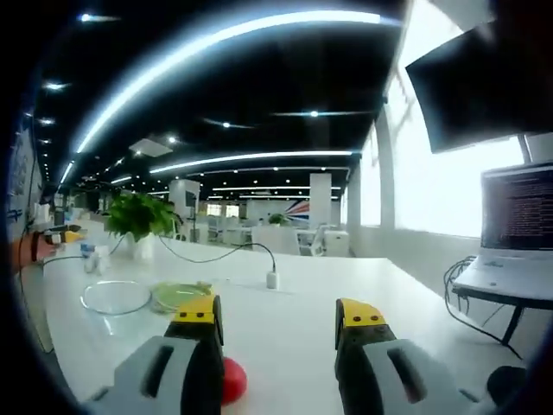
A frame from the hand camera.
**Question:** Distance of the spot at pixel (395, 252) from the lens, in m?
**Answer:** 1.78 m

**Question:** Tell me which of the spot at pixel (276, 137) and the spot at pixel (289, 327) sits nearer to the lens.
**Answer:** The spot at pixel (289, 327)

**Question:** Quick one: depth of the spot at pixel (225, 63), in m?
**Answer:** 1.77 m

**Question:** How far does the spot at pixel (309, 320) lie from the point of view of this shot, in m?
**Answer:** 0.34 m

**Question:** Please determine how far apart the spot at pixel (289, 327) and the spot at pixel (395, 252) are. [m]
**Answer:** 1.91 m

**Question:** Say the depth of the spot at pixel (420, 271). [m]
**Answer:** 1.16 m

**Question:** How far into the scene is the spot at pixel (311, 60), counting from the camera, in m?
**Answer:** 1.77 m

